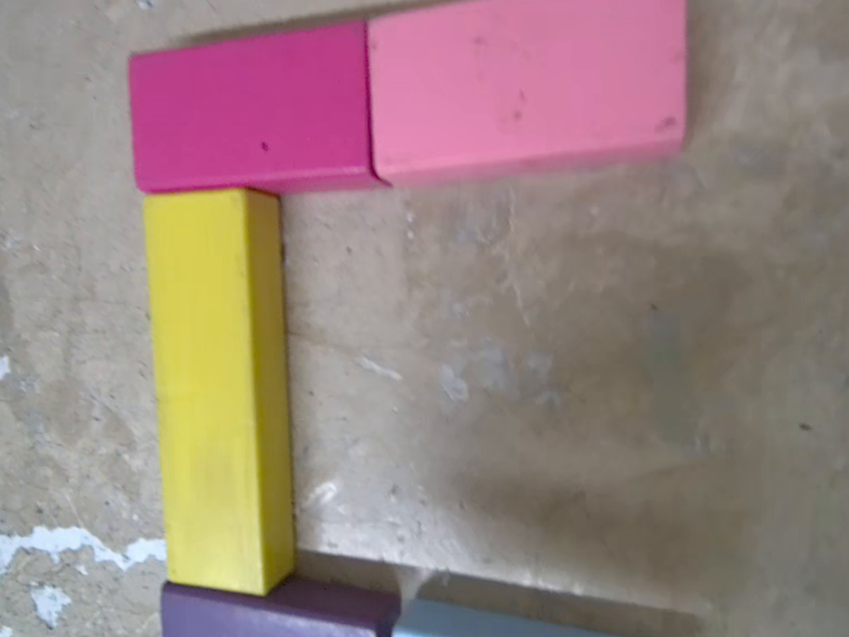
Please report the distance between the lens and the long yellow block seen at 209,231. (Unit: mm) 130 mm
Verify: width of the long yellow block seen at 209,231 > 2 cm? yes
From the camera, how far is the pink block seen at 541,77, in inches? 4.2 in
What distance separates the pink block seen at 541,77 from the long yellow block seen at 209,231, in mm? 79 mm
